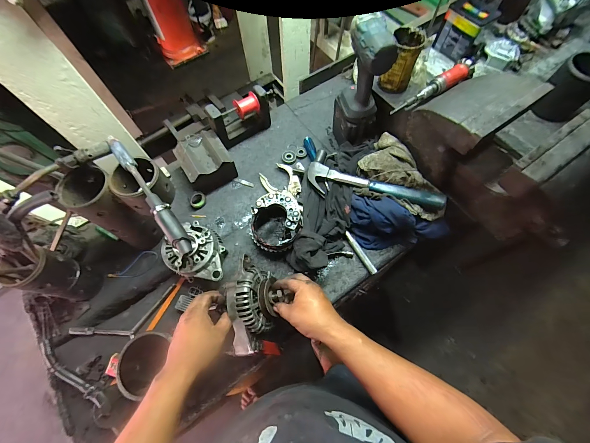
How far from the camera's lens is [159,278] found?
655 millimetres

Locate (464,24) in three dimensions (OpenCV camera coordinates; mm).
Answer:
(492, -569, 763)

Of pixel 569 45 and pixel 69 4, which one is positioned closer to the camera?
pixel 569 45

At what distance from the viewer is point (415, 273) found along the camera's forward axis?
1387 mm

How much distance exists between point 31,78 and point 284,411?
2.544 ft

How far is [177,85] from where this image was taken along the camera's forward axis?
202.7 cm

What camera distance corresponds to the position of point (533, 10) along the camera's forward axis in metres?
0.836

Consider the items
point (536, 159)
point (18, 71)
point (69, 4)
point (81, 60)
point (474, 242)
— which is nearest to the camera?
point (536, 159)

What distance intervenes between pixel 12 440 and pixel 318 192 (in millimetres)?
1784

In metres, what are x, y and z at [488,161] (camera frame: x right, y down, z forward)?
(0.417, -0.129, 0.568)

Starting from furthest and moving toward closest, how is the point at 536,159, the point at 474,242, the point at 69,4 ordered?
the point at 69,4
the point at 474,242
the point at 536,159

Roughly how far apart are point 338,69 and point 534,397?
165.5 cm

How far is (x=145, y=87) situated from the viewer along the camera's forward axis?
219.3 cm

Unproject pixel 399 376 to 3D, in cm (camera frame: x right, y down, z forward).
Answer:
(14.8, 21.8, 37.1)

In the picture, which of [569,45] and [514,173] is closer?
[514,173]

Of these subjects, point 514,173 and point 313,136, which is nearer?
point 514,173

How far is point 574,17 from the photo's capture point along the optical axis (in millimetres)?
807

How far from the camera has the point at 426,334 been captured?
1.320m

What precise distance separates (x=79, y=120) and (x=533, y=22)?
4.460 ft

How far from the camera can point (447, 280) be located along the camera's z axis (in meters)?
1.328

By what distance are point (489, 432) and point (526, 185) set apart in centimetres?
35.2

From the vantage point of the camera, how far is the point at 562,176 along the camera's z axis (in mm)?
418

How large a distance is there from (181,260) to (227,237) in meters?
0.137
